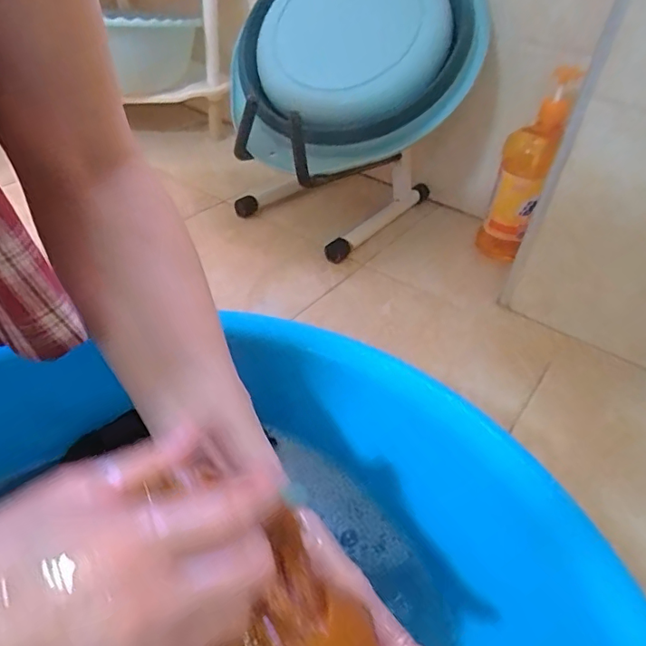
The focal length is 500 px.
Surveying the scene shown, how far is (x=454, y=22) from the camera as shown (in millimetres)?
671

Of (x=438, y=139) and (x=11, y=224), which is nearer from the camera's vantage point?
(x=11, y=224)

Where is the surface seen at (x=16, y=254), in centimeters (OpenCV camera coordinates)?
(-13.4, -3.0, 22.0)

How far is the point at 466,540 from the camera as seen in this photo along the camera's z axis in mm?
337

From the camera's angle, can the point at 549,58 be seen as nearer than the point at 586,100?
No

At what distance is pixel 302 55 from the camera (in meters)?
0.741

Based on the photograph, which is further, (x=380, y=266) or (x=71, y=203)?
(x=380, y=266)

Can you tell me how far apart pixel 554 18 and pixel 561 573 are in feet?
2.418

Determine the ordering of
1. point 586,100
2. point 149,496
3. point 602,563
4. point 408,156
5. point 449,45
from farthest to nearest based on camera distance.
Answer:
point 408,156
point 449,45
point 586,100
point 602,563
point 149,496

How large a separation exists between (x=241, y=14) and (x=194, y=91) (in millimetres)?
173

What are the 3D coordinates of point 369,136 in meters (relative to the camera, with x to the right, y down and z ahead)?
(0.065, -0.264, 0.713)

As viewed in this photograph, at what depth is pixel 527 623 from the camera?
29.0cm

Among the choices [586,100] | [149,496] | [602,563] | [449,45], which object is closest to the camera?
[149,496]

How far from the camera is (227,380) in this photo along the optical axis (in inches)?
11.24

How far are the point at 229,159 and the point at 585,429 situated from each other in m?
0.872

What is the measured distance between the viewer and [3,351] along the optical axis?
1.183 feet

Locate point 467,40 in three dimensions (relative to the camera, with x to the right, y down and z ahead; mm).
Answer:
(189, -370, 662)

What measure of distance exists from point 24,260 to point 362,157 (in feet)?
1.812

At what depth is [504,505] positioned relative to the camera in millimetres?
304

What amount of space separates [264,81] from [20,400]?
1.897 ft

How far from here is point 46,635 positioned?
0.547 feet

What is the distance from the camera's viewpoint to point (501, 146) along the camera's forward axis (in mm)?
785

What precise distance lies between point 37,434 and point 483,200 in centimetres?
71.5
